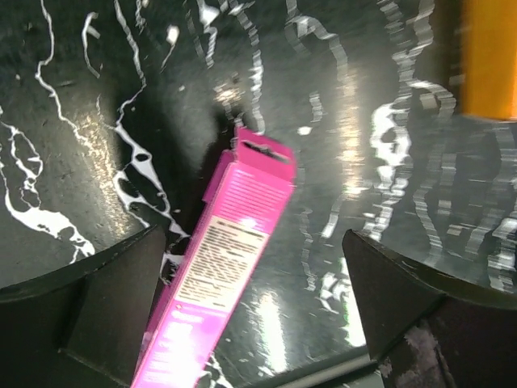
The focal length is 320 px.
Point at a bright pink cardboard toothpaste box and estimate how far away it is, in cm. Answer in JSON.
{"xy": [250, 189], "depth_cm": 16.1}
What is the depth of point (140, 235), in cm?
13.2
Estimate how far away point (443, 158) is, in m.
0.23
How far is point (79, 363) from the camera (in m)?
0.08
